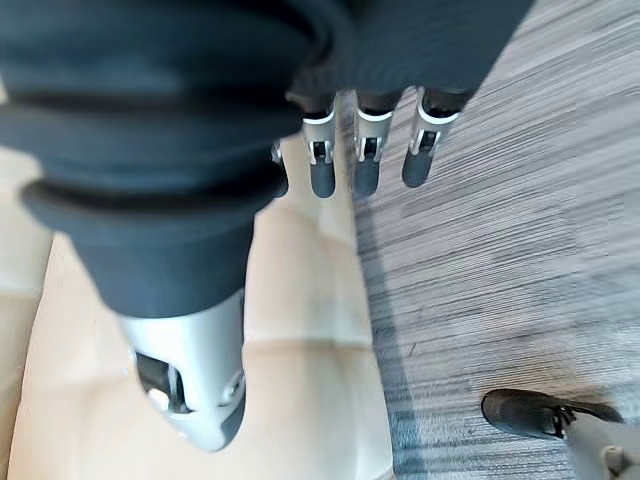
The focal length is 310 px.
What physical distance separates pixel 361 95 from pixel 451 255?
0.586m

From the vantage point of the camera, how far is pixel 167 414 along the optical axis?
0.076m

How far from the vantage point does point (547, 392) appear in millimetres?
520

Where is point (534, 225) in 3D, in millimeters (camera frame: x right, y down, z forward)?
(421, -57, 582)

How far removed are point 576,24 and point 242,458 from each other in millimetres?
970

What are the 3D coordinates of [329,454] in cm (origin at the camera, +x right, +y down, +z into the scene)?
(2.8, 23.4, 37.3)

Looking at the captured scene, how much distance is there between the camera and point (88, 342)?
1.479 ft

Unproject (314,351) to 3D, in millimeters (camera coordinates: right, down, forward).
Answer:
(12, 129, 425)

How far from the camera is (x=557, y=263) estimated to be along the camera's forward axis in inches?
21.72

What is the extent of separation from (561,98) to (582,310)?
41.0cm

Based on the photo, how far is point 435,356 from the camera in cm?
60.9

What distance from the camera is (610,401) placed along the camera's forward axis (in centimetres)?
47.9

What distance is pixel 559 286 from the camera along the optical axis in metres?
0.544

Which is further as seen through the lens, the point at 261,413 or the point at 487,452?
the point at 487,452

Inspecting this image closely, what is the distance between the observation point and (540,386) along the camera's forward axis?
0.526m

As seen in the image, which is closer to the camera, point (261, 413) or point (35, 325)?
point (261, 413)

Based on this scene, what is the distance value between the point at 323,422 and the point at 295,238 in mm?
253

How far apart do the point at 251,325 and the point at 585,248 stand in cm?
57.4

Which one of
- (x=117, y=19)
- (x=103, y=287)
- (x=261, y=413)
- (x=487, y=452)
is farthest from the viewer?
(x=487, y=452)

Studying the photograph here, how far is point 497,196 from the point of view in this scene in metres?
0.623

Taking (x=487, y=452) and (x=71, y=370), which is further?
(x=487, y=452)

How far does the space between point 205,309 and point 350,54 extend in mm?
56

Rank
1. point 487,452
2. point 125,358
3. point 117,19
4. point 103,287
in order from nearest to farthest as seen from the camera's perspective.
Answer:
1. point 117,19
2. point 103,287
3. point 125,358
4. point 487,452
